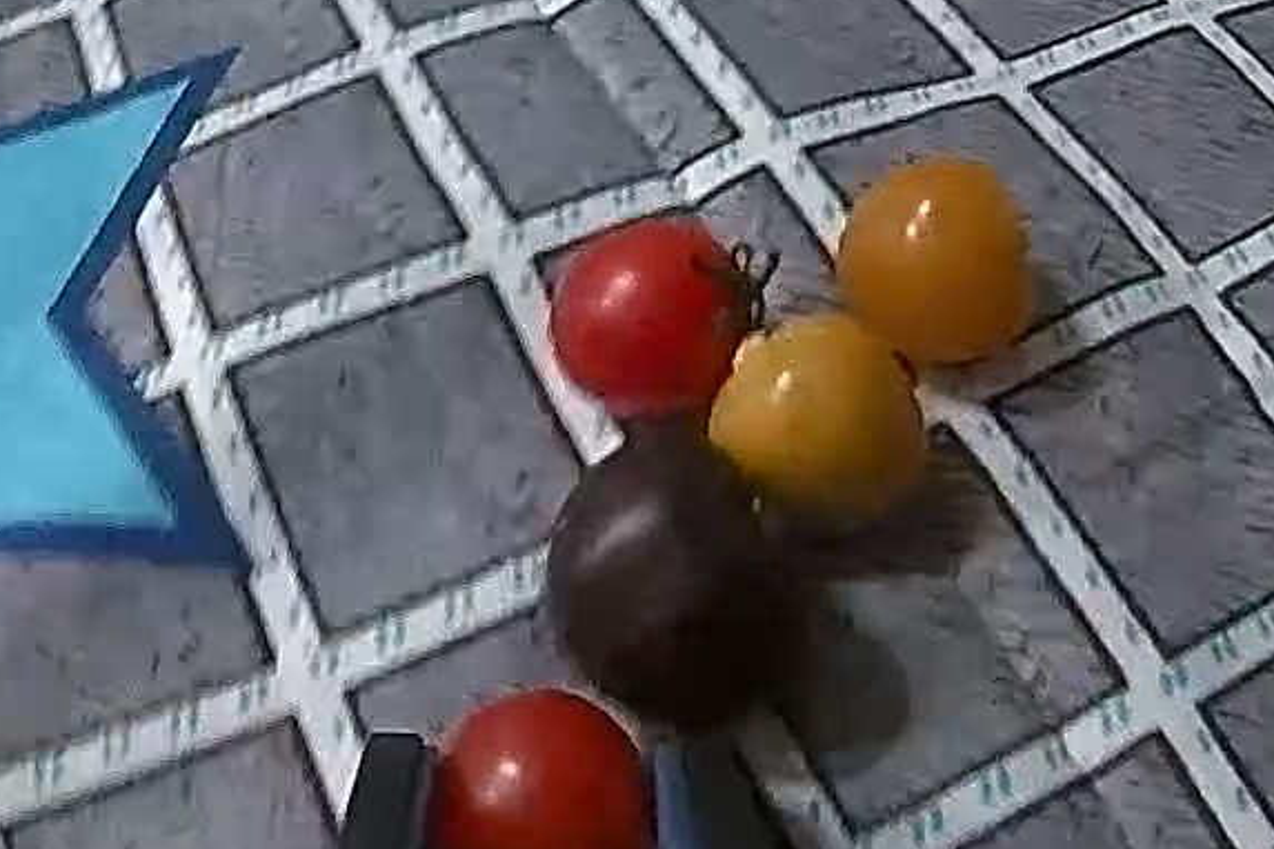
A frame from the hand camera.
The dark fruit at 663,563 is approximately 27 millimeters in width.
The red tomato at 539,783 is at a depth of 112 millimeters.
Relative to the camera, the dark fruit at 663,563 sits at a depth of 124 millimeters.
